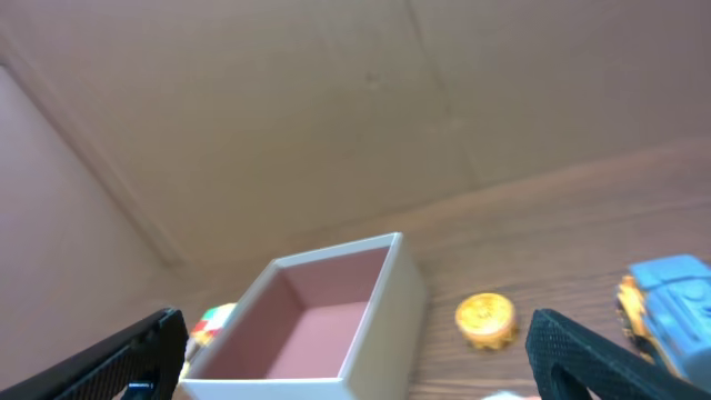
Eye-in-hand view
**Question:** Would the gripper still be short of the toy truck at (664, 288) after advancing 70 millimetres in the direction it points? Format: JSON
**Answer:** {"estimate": true}

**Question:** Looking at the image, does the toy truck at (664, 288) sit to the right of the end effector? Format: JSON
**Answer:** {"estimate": true}

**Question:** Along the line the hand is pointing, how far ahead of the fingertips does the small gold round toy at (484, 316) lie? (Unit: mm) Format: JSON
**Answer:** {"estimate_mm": 190}

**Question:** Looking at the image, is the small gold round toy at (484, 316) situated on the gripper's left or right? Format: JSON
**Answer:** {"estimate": "right"}

